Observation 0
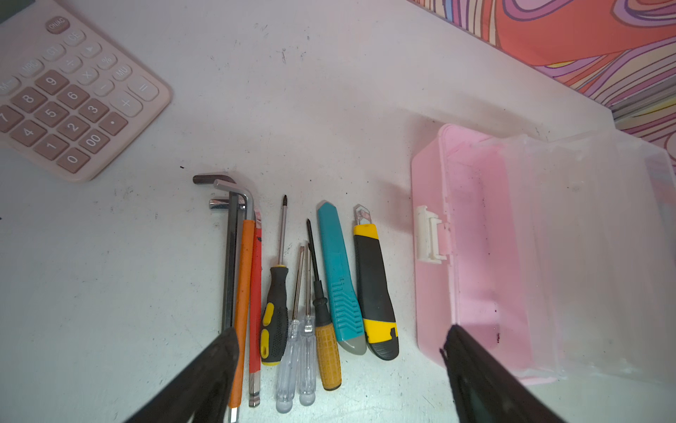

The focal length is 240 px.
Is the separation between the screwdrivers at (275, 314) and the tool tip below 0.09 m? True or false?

false

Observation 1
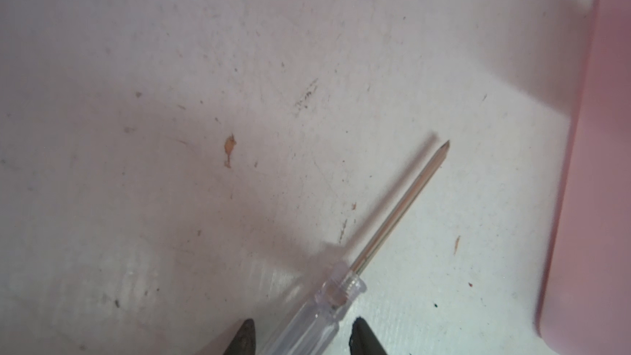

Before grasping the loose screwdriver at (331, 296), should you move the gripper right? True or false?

true

